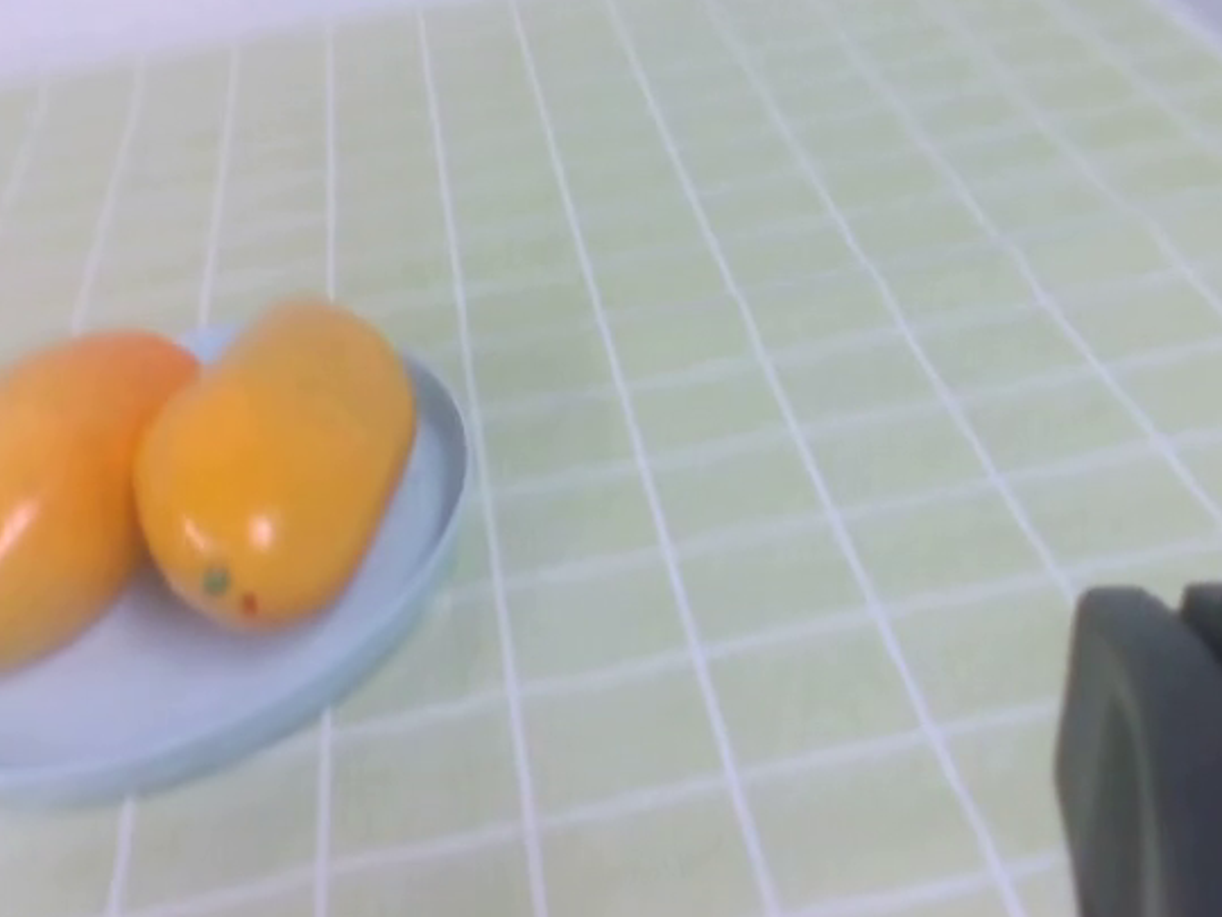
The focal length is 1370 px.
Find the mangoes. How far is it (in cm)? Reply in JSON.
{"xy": [279, 460], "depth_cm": 36.4}
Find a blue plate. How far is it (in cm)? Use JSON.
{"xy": [397, 560], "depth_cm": 40.5}
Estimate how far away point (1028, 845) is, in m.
0.309
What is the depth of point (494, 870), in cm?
32.0
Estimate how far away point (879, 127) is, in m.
0.592
